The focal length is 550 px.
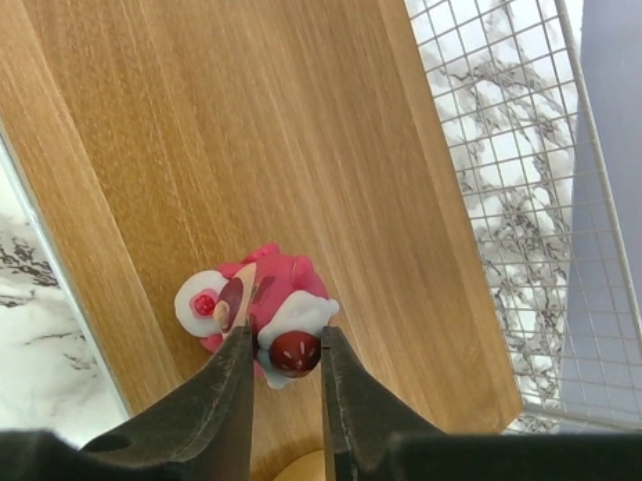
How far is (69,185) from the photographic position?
17.2 cm

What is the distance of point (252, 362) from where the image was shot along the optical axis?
0.133 metres

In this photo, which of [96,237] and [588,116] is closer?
[96,237]

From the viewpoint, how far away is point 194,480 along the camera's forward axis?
0.069 metres

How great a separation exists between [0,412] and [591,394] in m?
0.361

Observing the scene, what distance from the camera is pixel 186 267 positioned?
193mm

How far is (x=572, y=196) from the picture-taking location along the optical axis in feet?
1.214

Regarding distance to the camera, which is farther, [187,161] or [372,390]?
[187,161]

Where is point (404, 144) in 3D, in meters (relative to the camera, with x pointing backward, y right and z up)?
(-0.263, 0.040, 0.046)

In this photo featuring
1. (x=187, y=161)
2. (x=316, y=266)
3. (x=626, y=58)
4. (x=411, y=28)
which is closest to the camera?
(x=187, y=161)

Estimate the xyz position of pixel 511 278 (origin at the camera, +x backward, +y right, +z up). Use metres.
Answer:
(-0.324, 0.113, -0.023)

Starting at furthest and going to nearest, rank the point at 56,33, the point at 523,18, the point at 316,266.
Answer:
1. the point at 523,18
2. the point at 316,266
3. the point at 56,33

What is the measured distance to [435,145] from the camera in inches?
10.84

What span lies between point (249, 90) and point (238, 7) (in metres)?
0.032

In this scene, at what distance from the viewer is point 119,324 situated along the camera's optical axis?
178mm

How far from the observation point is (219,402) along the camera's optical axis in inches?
3.61

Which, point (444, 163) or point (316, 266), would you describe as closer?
point (316, 266)

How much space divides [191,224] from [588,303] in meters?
0.298

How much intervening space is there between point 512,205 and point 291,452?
20.3cm

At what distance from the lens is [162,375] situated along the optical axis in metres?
0.185

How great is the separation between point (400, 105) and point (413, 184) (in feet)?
0.124

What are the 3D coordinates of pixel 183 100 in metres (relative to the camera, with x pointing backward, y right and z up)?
(-0.198, -0.050, 0.050)

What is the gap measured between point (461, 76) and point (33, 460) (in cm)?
31.0
